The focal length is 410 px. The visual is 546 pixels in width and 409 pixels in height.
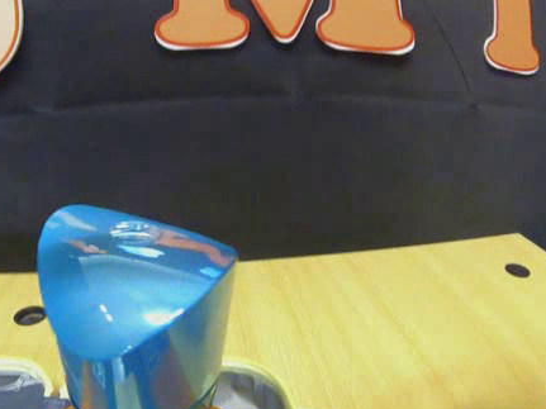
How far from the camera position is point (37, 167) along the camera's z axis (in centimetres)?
56.1

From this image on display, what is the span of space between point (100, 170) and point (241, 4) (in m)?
0.36

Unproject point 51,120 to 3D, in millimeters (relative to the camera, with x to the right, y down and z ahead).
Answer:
(-323, -150, 530)

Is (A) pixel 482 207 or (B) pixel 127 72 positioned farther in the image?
(A) pixel 482 207

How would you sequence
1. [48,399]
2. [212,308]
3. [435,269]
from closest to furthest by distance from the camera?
[212,308]
[48,399]
[435,269]

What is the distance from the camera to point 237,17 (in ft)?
1.69

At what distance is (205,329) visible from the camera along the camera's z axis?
76 millimetres

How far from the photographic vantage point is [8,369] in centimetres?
35.0

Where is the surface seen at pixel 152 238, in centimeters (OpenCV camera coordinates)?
(-2.6, 0.8, 8.4)

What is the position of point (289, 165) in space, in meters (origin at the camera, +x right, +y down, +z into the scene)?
(0.028, -0.070, 0.643)

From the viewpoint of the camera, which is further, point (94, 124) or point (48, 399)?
point (94, 124)

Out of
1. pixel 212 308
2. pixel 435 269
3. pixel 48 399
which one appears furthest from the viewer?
pixel 435 269

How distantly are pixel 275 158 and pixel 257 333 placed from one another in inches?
11.82

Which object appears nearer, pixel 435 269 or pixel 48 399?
pixel 48 399

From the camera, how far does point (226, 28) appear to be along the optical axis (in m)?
0.52

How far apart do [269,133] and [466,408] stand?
1.708 feet

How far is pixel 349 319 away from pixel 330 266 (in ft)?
0.56

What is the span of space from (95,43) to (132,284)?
1.795 feet

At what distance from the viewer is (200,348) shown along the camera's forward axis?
7.7cm

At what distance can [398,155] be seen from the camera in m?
0.68

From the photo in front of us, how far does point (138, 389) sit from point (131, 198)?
0.59 m

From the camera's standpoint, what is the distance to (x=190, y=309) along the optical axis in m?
0.07

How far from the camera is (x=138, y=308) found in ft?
0.22
